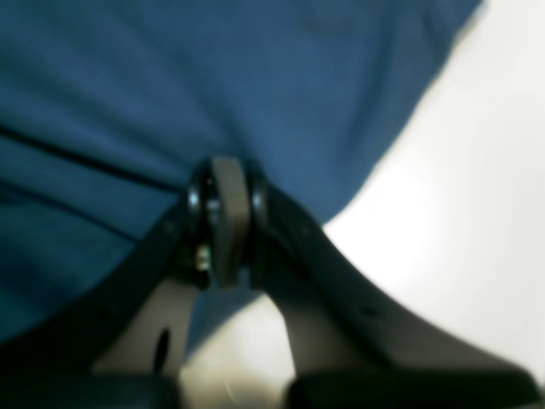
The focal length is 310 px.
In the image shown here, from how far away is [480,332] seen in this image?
16.7 centimetres

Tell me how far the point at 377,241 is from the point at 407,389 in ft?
0.336

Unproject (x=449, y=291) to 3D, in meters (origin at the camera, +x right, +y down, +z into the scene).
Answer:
(0.082, 0.041, 0.155)

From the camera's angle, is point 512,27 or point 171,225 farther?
point 512,27

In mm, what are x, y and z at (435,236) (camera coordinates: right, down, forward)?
(71, 14, 146)

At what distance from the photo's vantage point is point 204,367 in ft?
0.424

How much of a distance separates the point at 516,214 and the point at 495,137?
0.130ft

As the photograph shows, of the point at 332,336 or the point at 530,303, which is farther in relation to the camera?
the point at 530,303

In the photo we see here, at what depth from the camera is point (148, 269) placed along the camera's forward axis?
0.217 feet

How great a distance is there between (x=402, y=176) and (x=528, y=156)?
0.063 m

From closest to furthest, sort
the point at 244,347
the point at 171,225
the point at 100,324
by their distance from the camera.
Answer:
1. the point at 100,324
2. the point at 171,225
3. the point at 244,347

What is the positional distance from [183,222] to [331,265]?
0.040m

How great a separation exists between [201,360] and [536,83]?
18.4 centimetres

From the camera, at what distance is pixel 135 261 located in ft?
0.225

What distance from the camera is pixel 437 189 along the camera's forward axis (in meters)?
0.141

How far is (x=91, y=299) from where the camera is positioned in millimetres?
57

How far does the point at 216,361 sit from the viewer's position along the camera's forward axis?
0.130m

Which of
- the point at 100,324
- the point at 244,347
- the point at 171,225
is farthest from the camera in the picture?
the point at 244,347

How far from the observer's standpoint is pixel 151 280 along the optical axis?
63mm

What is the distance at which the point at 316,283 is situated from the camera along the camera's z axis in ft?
0.217

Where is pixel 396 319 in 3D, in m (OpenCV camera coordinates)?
(0.022, 0.021, 0.059)

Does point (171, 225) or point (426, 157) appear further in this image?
point (426, 157)
